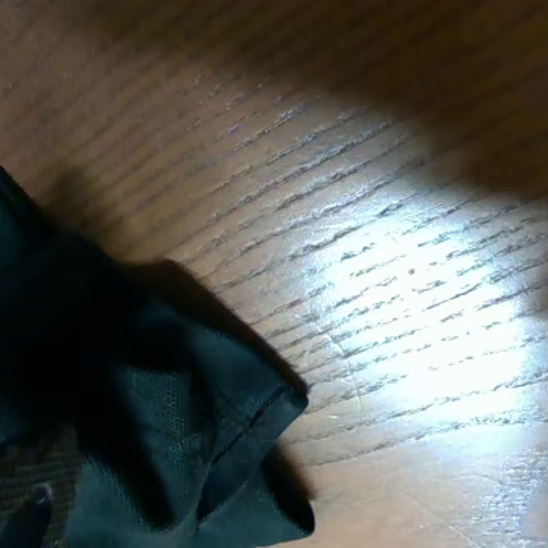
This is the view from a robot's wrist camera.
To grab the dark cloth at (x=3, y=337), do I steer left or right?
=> Left
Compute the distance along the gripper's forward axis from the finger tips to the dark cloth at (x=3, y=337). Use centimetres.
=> 2.6 centimetres
